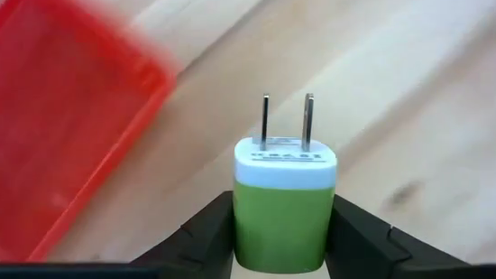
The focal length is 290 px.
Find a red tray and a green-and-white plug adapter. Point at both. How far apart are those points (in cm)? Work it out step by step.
Red tray: at (38, 139), depth ≈ 15.9 cm
Green-and-white plug adapter: at (284, 201), depth ≈ 7.7 cm
Gap across the image ≈ 12.7 cm
Depth gap = 15.9 − 7.7 = 8.2 cm
Total distance = √(gap across the image² + depth gap²) = √(12.7² + 8.2²) = 15.1 cm
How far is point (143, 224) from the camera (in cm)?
16.8
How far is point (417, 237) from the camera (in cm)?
18.4
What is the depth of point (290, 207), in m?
0.077
